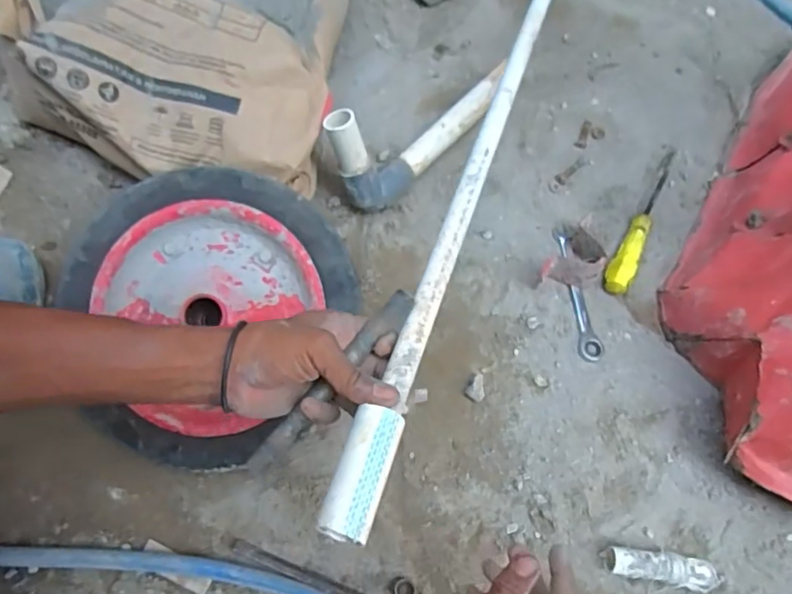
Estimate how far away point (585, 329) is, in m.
0.669
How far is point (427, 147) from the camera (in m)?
0.623
